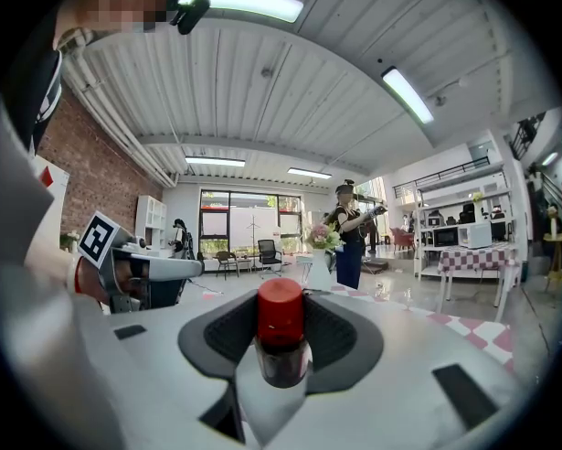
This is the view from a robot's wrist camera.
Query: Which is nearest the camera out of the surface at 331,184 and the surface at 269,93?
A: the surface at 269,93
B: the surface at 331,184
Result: A
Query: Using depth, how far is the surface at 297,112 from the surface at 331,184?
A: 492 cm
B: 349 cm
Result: B
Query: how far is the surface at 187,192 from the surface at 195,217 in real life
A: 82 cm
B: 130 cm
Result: A
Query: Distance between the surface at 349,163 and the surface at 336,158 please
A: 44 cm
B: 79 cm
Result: B
